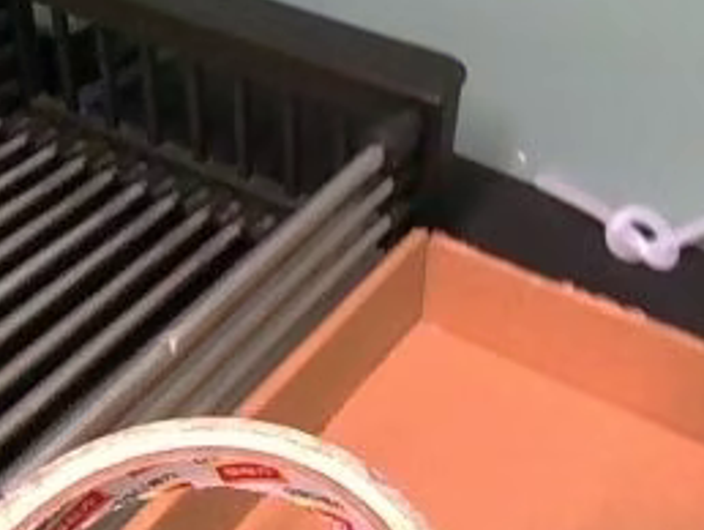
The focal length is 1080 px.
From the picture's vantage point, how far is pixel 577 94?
43.4 cm

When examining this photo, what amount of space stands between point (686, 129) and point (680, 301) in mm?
67

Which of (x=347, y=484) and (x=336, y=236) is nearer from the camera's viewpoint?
(x=347, y=484)

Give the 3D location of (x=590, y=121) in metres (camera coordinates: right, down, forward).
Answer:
(0.098, -0.059, 0.437)

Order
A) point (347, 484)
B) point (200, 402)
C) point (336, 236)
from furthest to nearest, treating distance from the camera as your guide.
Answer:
point (336, 236), point (200, 402), point (347, 484)

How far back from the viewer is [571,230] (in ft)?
1.454

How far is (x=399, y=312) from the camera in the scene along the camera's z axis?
0.374 metres

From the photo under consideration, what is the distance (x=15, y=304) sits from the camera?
393 mm

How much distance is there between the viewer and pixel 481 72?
1.501 ft

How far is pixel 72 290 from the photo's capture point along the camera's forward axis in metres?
0.393

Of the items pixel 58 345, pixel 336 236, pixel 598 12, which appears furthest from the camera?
pixel 598 12

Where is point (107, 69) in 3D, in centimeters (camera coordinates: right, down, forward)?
(-9.8, -7.8, 44.0)

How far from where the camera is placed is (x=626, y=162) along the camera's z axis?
0.437 meters

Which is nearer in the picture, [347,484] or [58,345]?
[347,484]

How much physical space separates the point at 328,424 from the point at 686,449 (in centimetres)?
11.8

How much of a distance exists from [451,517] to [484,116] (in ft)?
0.669

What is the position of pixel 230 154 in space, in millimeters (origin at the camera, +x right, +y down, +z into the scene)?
(-48, -44, 438)

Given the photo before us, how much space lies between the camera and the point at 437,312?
15.32 inches

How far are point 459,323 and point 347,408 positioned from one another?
5.5 centimetres

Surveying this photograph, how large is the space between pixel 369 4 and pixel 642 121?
0.133 meters

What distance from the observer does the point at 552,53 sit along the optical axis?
431 mm

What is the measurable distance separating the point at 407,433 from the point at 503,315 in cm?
5.5

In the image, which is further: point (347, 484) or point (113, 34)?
point (113, 34)
